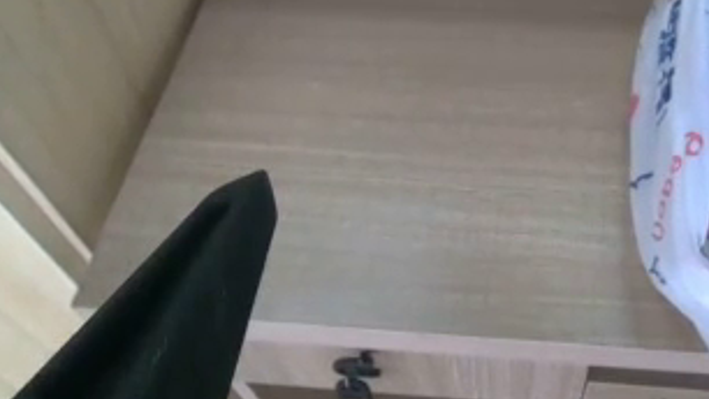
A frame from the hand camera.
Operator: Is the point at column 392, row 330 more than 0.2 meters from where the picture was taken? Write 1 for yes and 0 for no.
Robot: 1
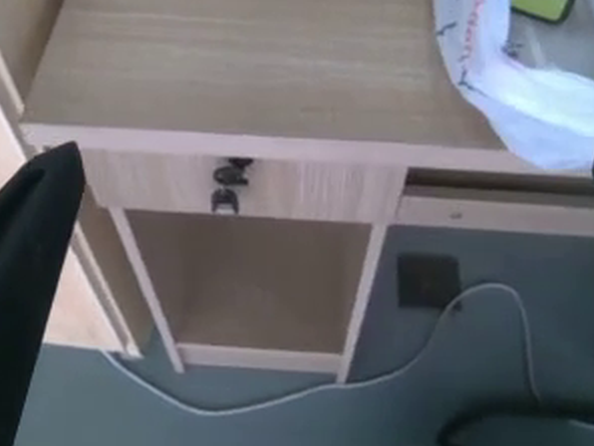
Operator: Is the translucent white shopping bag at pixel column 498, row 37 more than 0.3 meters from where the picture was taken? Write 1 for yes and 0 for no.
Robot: 1
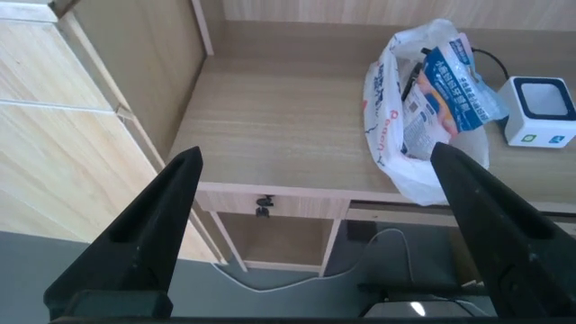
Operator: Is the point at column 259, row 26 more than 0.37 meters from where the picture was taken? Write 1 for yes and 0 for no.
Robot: 1
